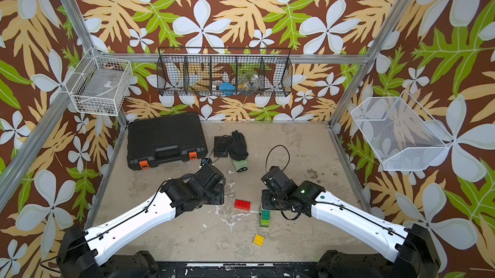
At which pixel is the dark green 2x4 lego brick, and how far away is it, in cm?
(266, 214), 84.5 cm
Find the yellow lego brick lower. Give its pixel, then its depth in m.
(259, 240), 0.819 m
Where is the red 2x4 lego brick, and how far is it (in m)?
(239, 204), 0.908 m
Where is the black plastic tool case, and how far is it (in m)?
(169, 138), 1.085 m
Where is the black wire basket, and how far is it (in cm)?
(186, 72), 98.5 cm
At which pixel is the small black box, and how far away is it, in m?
(221, 146), 1.061 m
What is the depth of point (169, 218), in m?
0.512
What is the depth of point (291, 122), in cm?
127.3
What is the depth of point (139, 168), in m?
1.012
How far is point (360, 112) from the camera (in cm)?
103.9
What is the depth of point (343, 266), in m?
0.594
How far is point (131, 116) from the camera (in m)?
1.234
